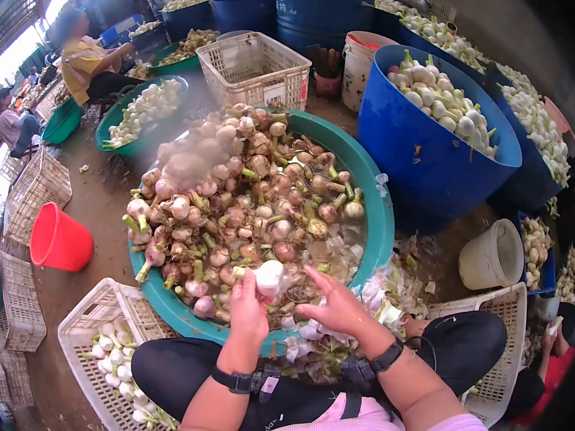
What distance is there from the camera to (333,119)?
994 millimetres

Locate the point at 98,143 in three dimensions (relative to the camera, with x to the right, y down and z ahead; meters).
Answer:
(-0.920, -0.367, 0.747)

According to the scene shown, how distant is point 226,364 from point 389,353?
249mm

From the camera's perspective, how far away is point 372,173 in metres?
0.61

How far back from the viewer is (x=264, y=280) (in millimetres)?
335

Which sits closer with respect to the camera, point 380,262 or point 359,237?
point 380,262

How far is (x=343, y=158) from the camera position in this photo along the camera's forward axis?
678 mm

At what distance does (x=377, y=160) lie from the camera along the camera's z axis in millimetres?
685

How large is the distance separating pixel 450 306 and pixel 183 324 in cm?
79.2

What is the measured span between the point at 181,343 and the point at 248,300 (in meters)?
0.16

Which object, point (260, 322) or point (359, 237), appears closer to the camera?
point (260, 322)

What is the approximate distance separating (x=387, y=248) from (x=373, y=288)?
12.5cm

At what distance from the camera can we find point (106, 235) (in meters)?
0.72

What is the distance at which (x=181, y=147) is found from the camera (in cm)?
52.2

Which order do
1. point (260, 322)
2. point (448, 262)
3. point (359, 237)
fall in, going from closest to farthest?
point (260, 322) < point (359, 237) < point (448, 262)

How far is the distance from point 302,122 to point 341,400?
76.9 centimetres

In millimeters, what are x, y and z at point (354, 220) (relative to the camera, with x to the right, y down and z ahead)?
(199, 16, 631)

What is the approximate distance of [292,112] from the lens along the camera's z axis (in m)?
0.71

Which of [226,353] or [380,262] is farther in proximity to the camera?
[380,262]

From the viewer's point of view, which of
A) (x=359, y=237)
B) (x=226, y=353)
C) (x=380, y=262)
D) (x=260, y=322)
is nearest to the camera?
(x=226, y=353)

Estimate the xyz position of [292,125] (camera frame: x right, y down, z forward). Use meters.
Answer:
(0.021, -0.314, 0.731)

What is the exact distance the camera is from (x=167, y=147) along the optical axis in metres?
0.53

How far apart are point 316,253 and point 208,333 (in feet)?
1.12
